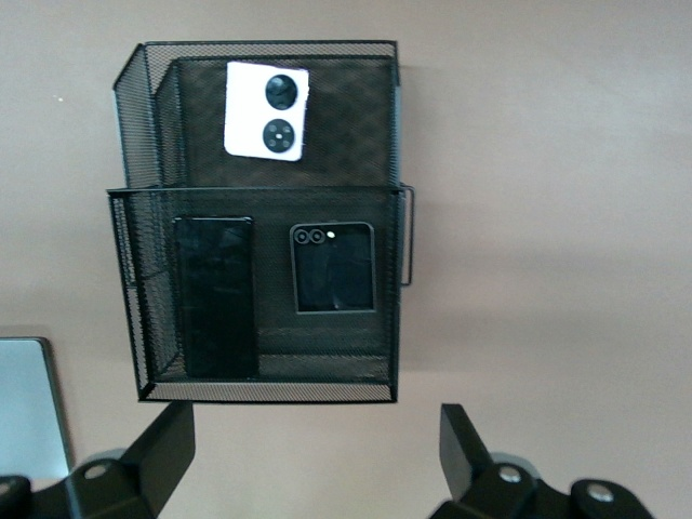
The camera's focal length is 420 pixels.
Q: Given the lilac-white phone seen at <266, 110> and the spot at <572, 220>, return the one farther from the camera.
A: The spot at <572, 220>, I'd say.
Q: How far is the basket seen at <260, 44> from the spot at <212, 324>?
A: Roughly 300 millimetres.
Q: Is the spot at <644, 501> at a shallower depth than the basket seen at <260, 44>? True or false?
A: false
Q: The spot at <56, 152> to the lilac-white phone seen at <266, 110>, how far?
A: The distance is about 283 millimetres.
Q: Tell me the distance from the viewpoint to the spot at <461, 492>.
A: Roughly 121 millimetres from the viewpoint.
